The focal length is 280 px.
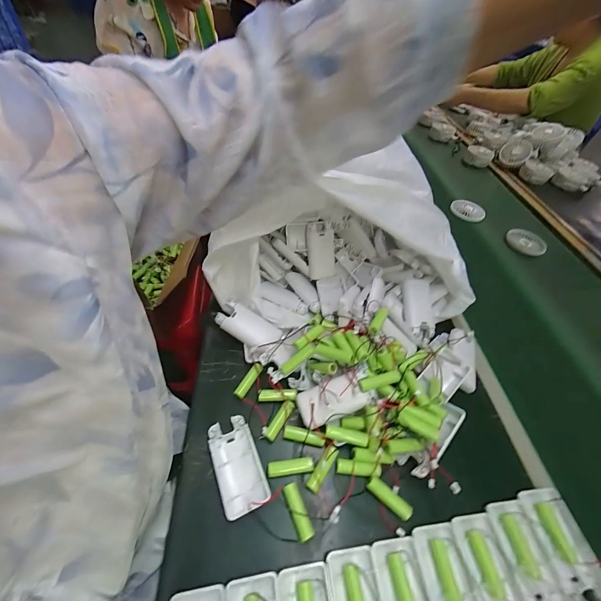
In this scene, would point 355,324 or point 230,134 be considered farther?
point 355,324

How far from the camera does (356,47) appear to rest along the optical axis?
20.0cm

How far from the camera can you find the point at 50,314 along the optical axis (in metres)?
0.12

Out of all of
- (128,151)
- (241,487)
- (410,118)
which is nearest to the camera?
(128,151)

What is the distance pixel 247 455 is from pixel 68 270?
0.28 meters

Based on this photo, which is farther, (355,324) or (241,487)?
(355,324)

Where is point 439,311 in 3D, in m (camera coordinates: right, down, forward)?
(0.228, 0.017, 0.463)

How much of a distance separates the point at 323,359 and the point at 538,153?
108.5cm

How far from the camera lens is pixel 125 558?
0.18 m

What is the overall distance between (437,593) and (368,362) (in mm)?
223

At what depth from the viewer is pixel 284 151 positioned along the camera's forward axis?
9.15 inches

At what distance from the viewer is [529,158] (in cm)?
91.8

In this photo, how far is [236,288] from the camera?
423mm

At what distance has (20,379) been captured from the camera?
13.3cm

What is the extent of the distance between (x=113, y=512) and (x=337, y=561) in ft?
0.70

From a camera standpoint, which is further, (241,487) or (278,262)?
(278,262)

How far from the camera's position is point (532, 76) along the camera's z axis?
1.27 metres

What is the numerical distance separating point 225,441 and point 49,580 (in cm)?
18.3

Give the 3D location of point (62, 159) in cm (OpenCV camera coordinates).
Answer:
(-11.6, -6.9, 13.8)

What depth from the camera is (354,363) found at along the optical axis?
1.164ft

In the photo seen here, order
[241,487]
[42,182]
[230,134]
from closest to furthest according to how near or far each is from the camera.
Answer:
[42,182]
[230,134]
[241,487]

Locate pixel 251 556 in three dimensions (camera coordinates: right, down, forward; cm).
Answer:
(-4.9, 25.4, 28.0)

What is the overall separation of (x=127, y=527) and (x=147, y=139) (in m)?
0.24
